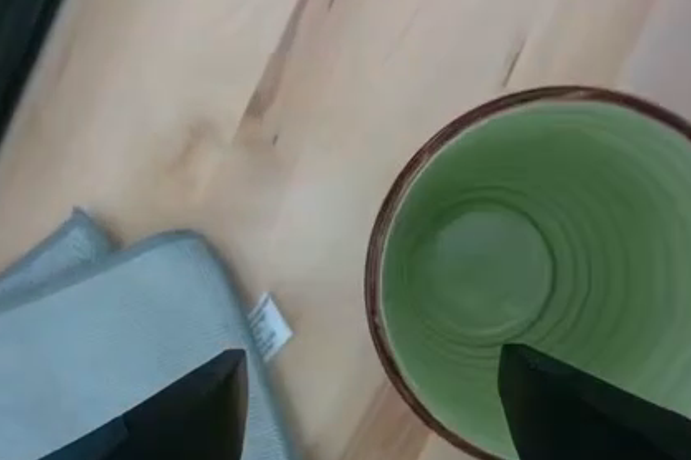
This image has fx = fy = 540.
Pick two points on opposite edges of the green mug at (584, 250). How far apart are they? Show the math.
Physical span ≈ 8.7 cm
Opposite edges: (456, 443), (676, 114)
Span in the image = √((676 - 456)² + (443 - 114)²) = 396 px
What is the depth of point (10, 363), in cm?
22.8
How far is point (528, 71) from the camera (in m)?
0.218
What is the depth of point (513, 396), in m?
0.099
